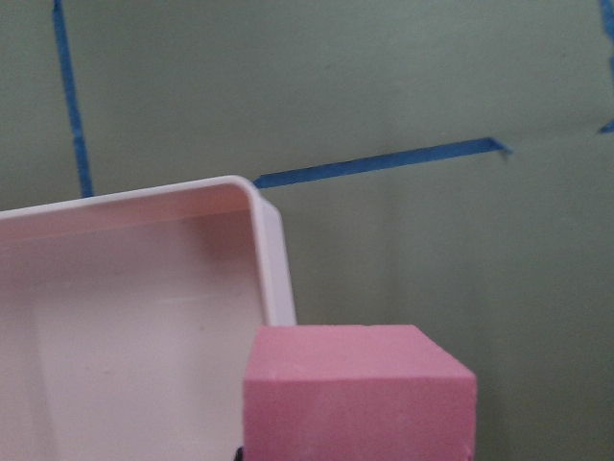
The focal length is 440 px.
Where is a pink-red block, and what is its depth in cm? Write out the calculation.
Location: (333, 393)
Edge pixels: (244, 393), (476, 393)
Apparent size = 476 - 244 = 232 px
Real size ~ 4.8 cm
Depth = focal length * real size / apparent size = 440 * 4.8 / 232 = 9.1 cm
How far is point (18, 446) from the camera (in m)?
0.36
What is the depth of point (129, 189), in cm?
34.6
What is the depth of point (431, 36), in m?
0.32
